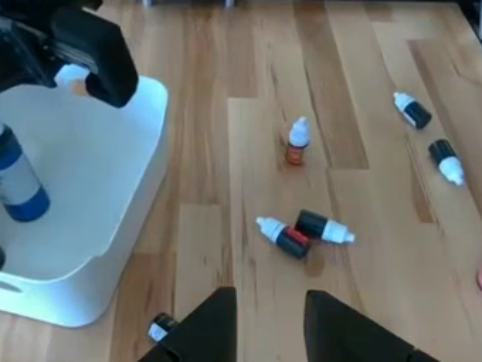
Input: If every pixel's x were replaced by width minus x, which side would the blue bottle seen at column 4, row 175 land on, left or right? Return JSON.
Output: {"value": "right"}
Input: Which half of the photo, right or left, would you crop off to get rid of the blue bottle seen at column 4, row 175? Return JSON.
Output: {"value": "left"}
